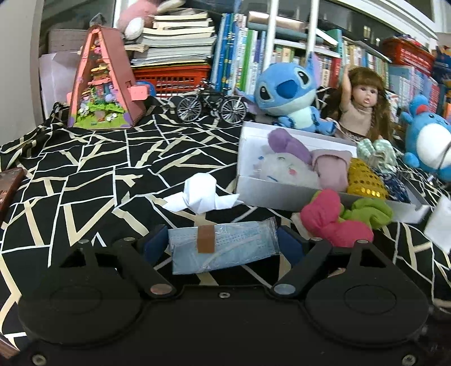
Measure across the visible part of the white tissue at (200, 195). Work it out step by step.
Actual size ≈ 4.0 cm
Edges: (196, 173), (203, 212)
Apparent size = √((203 − 196)² + (212 − 173)²) = 40 px
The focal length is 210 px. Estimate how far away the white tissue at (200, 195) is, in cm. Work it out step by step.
Depth = focal length × actual size / apparent size = 210 × 4.0 / 40 = 21.0 cm
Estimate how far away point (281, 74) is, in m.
0.412
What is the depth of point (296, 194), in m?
0.217
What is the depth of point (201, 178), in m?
0.208
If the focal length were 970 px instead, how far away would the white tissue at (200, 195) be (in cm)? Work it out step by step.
Depth = focal length × actual size / apparent size = 970 × 4.0 / 40 = 97.0 cm
